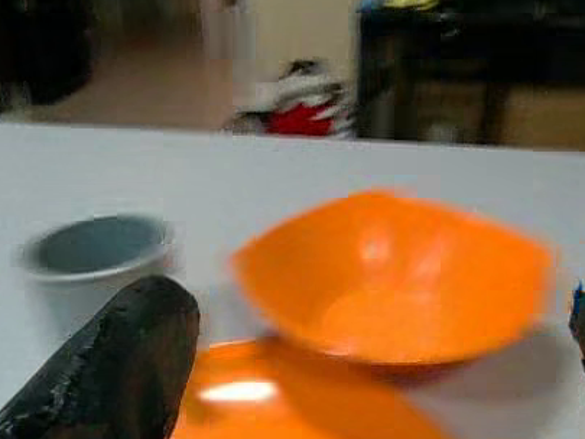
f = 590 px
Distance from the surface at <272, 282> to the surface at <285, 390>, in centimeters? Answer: 7.4 cm
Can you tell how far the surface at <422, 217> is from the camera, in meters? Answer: 0.427 m
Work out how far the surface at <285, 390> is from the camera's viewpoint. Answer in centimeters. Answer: 32.6 cm
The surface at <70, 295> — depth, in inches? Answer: 11.8 in
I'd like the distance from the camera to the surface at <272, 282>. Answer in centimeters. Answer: 37.3 cm
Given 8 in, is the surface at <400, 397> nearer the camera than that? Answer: No
